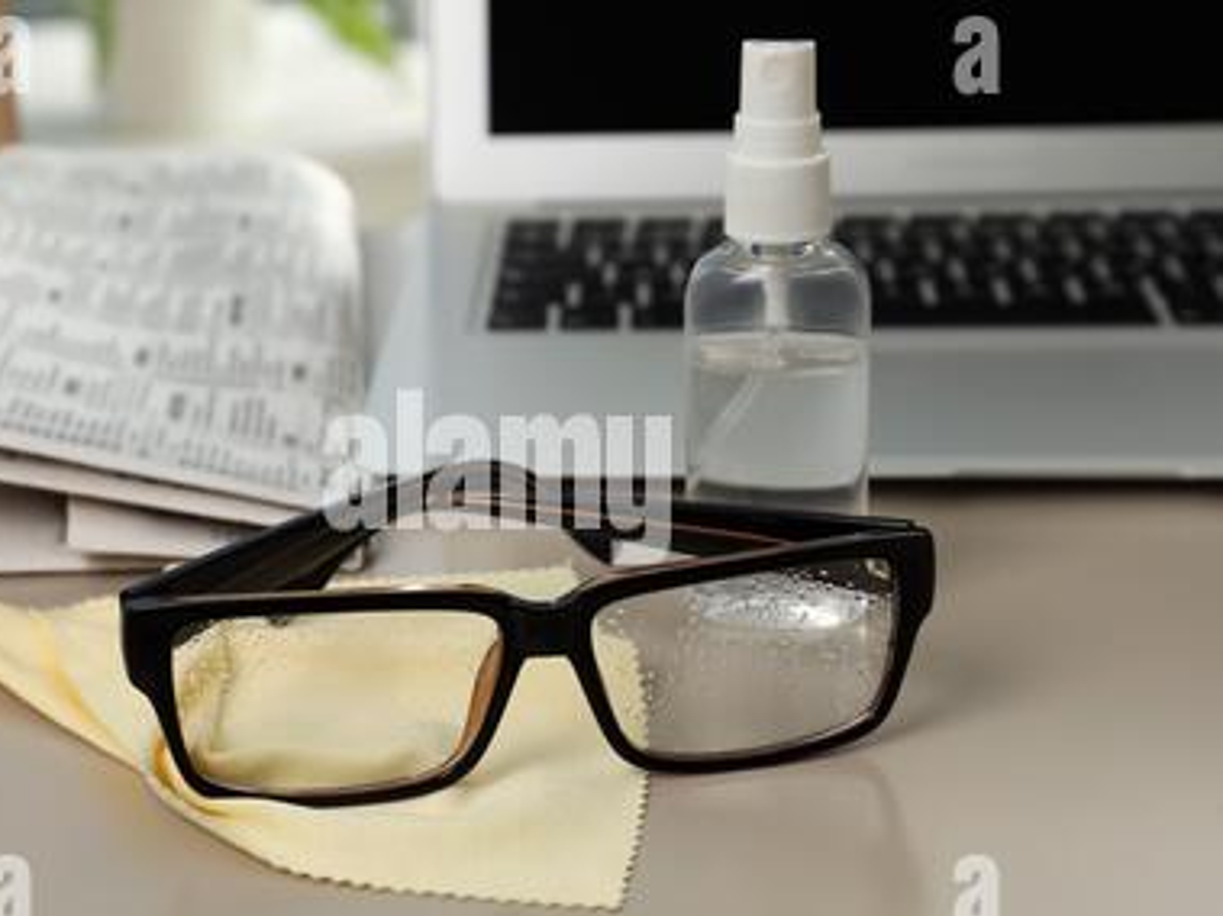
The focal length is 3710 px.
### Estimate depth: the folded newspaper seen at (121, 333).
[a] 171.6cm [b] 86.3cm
b

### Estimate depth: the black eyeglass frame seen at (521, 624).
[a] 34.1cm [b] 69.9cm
b

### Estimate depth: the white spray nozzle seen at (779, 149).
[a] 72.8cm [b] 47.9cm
a

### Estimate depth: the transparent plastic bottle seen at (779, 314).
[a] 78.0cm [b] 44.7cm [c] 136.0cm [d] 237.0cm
a

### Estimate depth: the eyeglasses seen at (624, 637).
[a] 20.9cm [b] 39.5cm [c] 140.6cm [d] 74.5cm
d

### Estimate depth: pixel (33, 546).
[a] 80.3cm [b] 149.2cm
a

